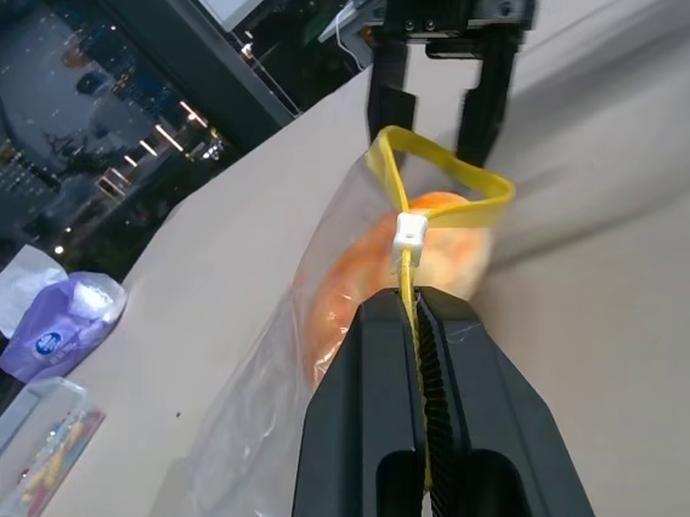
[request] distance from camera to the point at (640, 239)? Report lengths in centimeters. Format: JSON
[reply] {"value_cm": 16.4}
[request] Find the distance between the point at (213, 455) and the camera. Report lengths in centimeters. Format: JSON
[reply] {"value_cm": 23.8}
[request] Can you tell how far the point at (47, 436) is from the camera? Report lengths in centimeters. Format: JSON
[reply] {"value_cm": 40.1}
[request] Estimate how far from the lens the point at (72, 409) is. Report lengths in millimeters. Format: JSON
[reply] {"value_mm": 400}
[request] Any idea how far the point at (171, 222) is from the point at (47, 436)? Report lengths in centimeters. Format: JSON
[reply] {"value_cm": 38.2}
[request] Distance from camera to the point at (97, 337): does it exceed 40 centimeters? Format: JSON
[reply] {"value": true}
